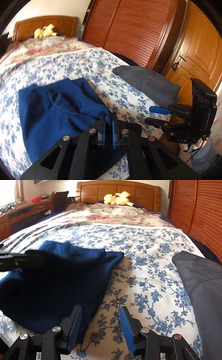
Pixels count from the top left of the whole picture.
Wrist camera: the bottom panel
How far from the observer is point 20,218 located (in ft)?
3.493

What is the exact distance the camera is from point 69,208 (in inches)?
56.54

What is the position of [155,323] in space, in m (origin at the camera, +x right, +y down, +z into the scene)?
(0.092, 0.103, 0.195)

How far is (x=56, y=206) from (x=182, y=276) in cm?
165.0

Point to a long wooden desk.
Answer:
[17, 214]

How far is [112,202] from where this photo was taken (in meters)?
1.490

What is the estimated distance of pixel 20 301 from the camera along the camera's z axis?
174 mm

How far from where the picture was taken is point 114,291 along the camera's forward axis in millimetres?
273

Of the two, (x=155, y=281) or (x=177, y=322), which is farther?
(x=155, y=281)

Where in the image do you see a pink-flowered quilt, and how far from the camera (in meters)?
[114, 216], 1.130 meters

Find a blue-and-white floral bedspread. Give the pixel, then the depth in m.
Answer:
(149,245), 0.511 m

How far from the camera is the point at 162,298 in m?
0.254

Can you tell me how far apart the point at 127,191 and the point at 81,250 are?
5.719 feet

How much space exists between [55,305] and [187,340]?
0.888 feet

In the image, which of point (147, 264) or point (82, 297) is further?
point (147, 264)

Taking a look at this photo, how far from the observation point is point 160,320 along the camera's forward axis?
197mm

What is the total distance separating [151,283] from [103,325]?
0.188 m

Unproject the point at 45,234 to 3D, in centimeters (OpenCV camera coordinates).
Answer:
(-42.1, -24.0, 61.9)

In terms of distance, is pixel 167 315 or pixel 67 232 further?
pixel 67 232

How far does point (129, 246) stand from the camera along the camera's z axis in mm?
496
